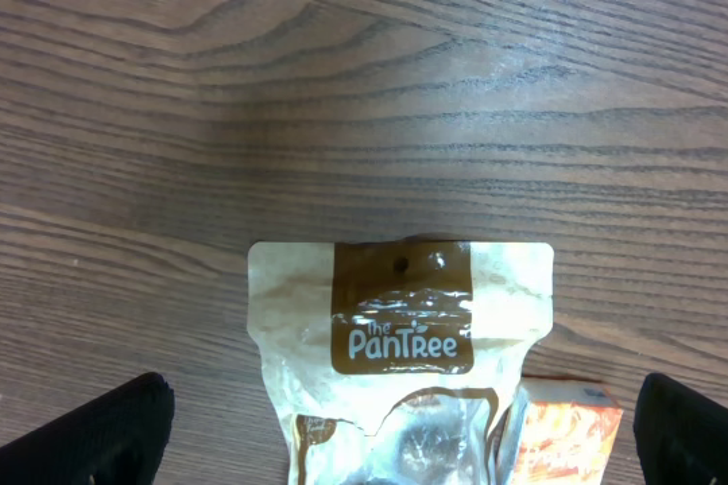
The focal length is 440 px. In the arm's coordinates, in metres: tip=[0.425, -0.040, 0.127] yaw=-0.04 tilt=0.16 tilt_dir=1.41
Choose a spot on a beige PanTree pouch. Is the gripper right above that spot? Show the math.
Beige PanTree pouch: at (397, 325)
Spot straight below the gripper: (390, 234)
Error right in the image ≈ 0.004 m
Error up in the image ≈ -0.040 m
Image right, in the arm's axes = (cos(yaw), sin(yaw)) = (cos(-0.04), sin(-0.04)) = (0.999, -0.040)
Image up, in the arm's axes = (-sin(yaw), cos(yaw)) = (0.040, 0.999)
Move = error right * image right + error up * image up = 0.004 * (0.999, -0.040) + (-0.040) * (0.040, 0.999) = (0.002, -0.040) m
Target = tip + move = (0.425, -0.040) + (0.002, -0.040) = (0.427, -0.080) m
Distance to move = sqrt(0.002^2 + (-0.040)^2) = 0.040 m
Lined up (within 0.02 m)? 0.040 >= 0.02, so no
